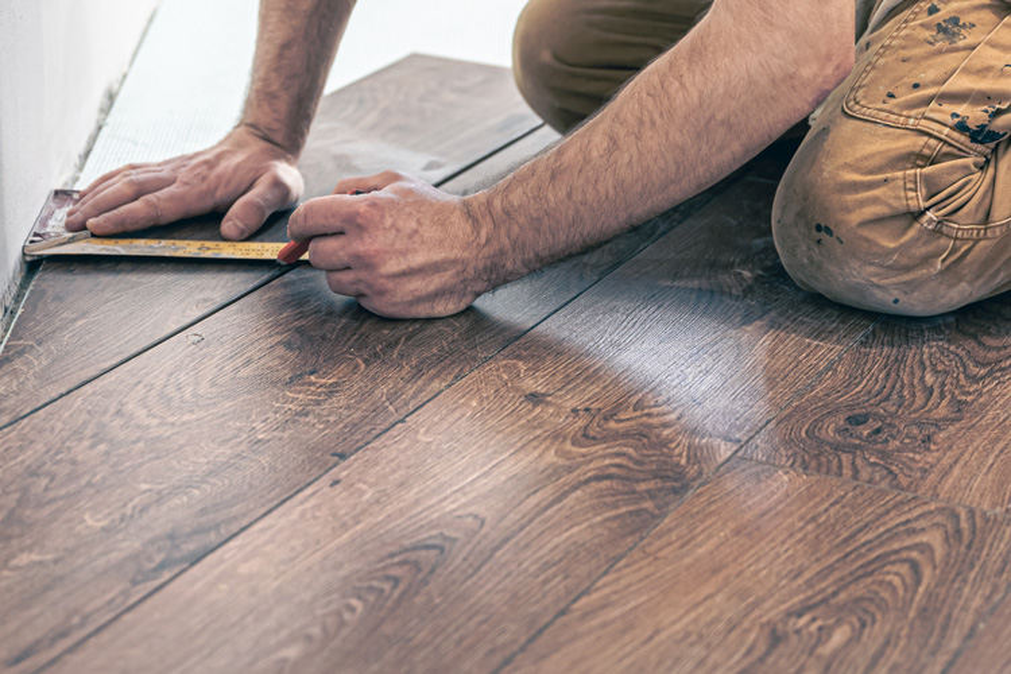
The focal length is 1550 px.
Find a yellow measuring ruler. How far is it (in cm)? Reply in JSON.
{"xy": [89, 244], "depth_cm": 119.9}
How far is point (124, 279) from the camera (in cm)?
116.8
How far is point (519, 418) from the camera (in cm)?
101.4
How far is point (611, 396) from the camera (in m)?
1.03
